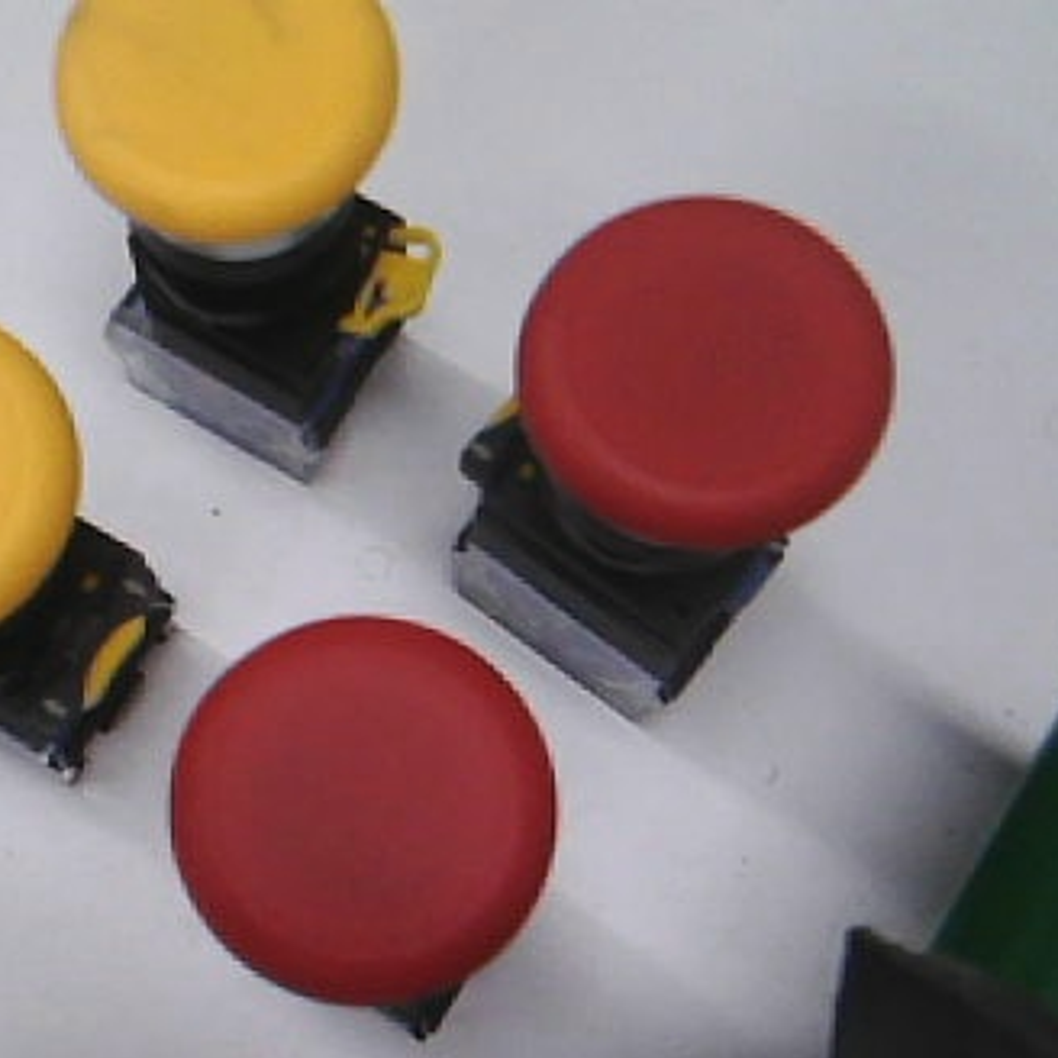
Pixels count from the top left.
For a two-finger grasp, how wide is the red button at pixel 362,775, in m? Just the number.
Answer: 0.038
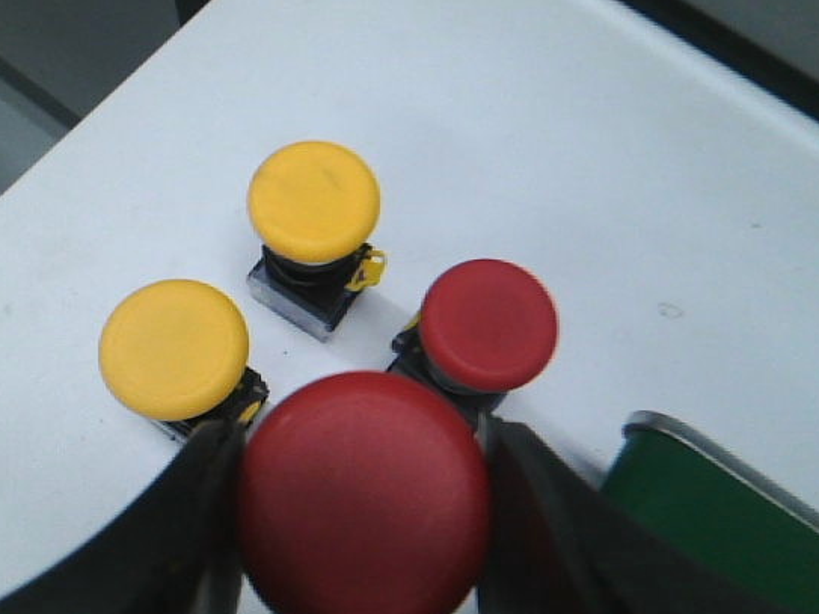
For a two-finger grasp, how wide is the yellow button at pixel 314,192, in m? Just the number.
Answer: 0.037
